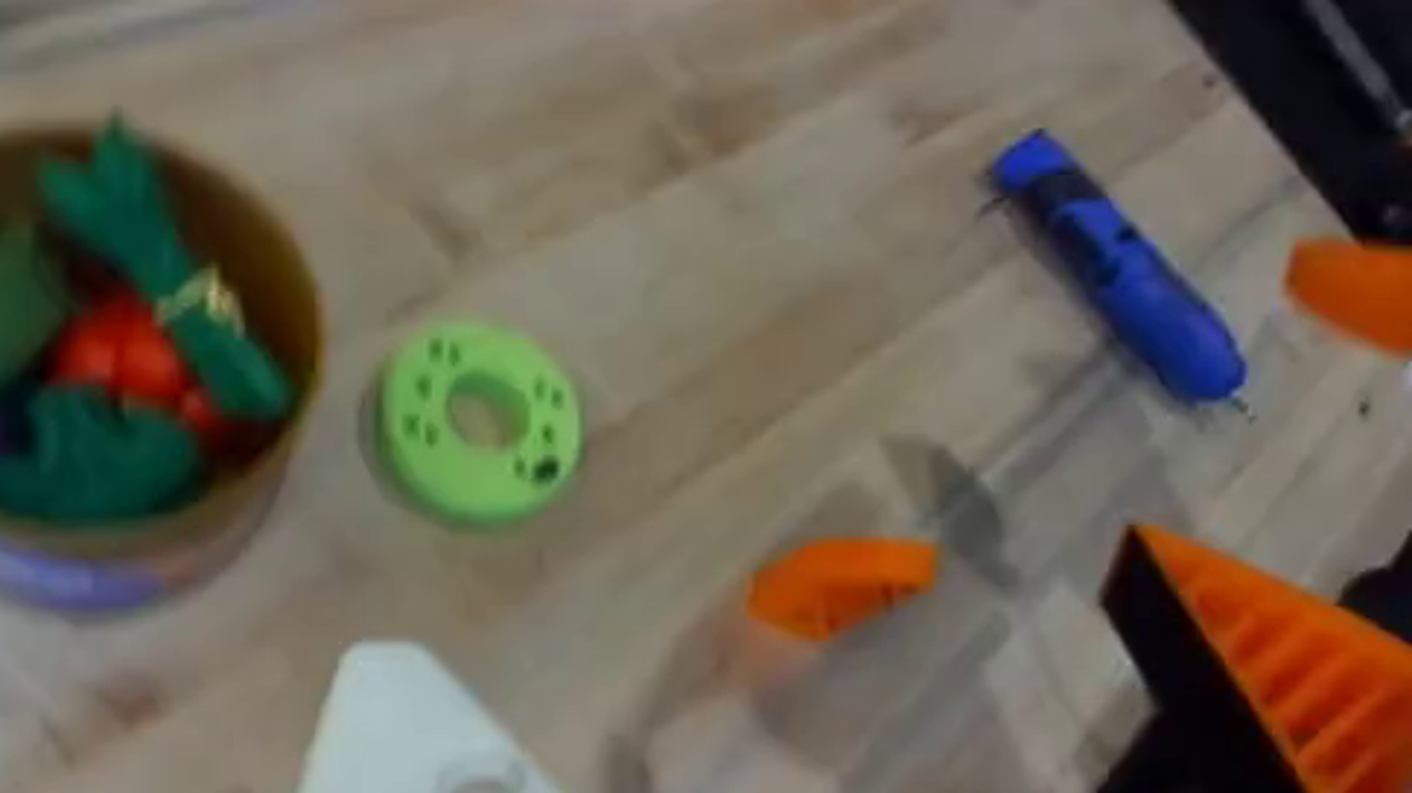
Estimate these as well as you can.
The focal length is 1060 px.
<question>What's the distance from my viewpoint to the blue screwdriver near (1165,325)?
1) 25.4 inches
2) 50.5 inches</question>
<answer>1)</answer>
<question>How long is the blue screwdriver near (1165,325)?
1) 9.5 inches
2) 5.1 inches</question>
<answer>1)</answer>
